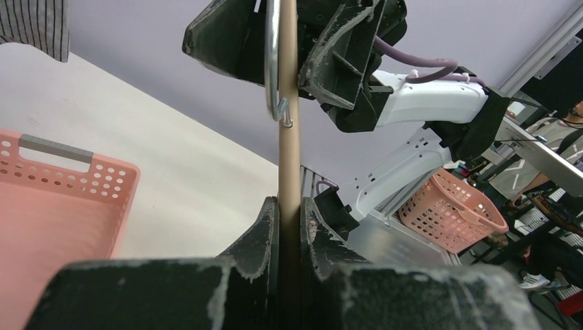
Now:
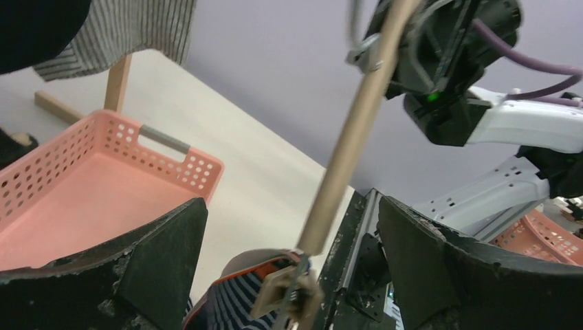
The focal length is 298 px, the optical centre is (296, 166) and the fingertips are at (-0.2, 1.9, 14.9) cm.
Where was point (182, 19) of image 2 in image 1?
[51, 5]
